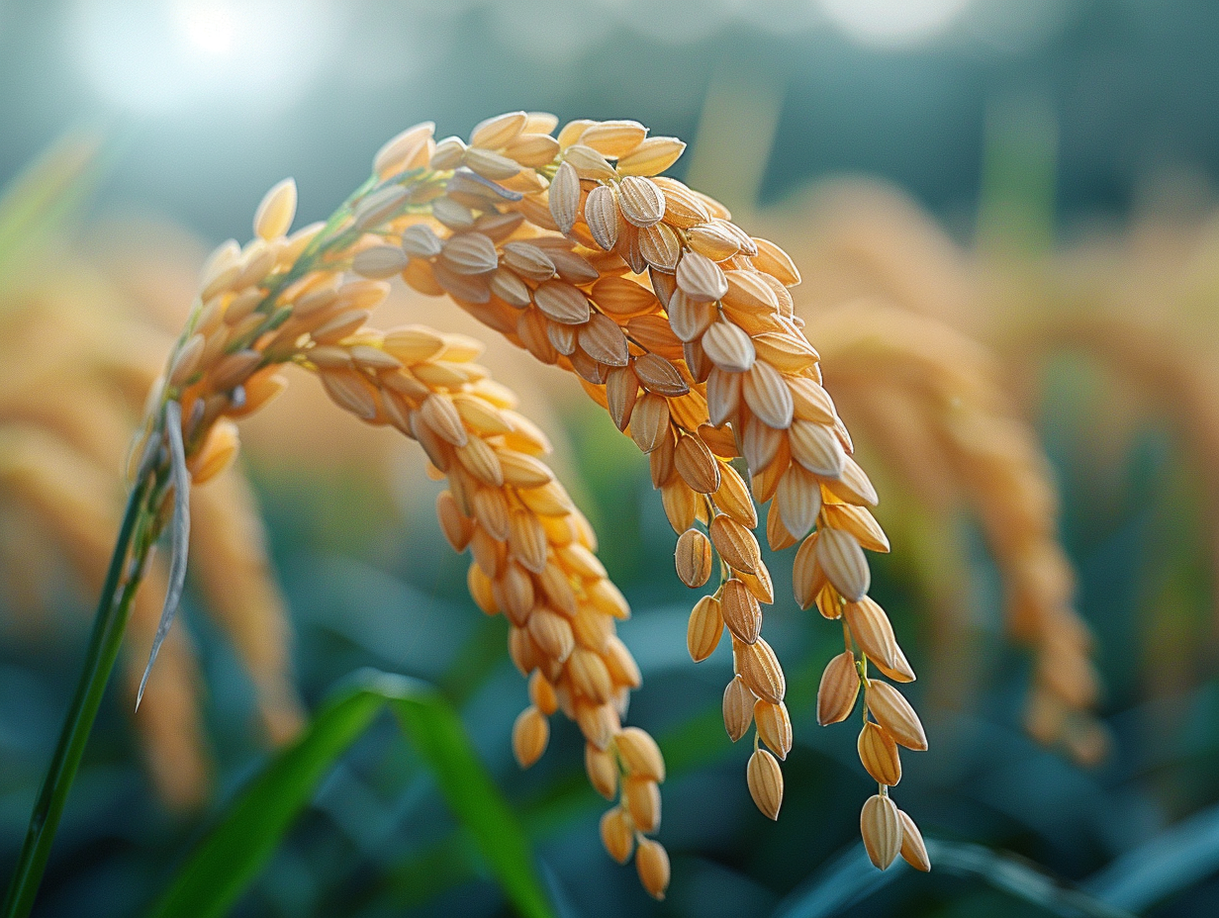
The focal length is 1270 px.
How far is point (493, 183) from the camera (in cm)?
12.9
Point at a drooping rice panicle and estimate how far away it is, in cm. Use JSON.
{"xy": [456, 439], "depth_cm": 13.1}
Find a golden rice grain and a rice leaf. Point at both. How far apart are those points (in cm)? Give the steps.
Golden rice grain: pixel (844, 563), depth ≈ 11.3 cm
Rice leaf: pixel (174, 535), depth ≈ 12.0 cm
Difference in the image plane ≈ 6.2 cm
Depth difference = 12.0 - 11.3 = 0.7 cm
Total distance = √(difference in the image plane² + depth difference²) = √(6.2² + 0.7²) = 6.2 cm
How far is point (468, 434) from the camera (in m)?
0.14
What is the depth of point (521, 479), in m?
0.13
